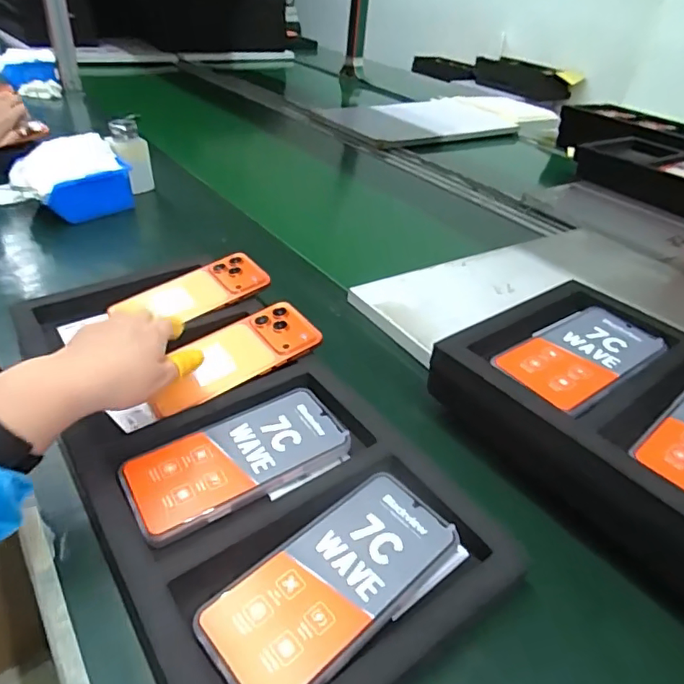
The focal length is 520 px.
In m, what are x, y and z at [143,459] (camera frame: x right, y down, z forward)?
(-0.150, 0.089, 0.394)

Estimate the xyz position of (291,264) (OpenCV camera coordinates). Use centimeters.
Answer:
(-6.7, -10.3, 69.1)

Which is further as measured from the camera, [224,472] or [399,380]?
[399,380]

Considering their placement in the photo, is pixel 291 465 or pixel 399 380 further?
pixel 399 380

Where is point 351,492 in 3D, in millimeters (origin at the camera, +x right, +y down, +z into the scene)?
(7, 109, 378)

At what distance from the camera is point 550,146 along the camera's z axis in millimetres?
1370

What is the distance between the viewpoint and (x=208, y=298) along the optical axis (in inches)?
21.86

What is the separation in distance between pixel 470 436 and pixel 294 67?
79.07 inches

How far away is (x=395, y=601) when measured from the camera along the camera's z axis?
321 mm

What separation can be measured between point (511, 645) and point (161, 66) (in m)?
1.937

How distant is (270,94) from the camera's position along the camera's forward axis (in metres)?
1.603

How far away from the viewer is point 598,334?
0.475m

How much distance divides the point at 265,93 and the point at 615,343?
1449 mm

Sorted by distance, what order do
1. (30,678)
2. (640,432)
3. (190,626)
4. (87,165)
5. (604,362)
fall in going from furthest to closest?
(30,678), (87,165), (604,362), (640,432), (190,626)

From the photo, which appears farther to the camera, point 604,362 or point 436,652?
point 604,362

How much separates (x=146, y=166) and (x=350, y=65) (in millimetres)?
1255

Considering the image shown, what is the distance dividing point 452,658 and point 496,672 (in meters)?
0.027

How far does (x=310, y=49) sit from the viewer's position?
7.672 ft

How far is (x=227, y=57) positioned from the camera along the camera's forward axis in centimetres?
192.2

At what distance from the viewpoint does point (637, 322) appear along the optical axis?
492 millimetres

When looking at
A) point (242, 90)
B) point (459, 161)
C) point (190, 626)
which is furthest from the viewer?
point (242, 90)

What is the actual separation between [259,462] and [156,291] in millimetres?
263

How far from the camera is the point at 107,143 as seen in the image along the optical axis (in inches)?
30.88
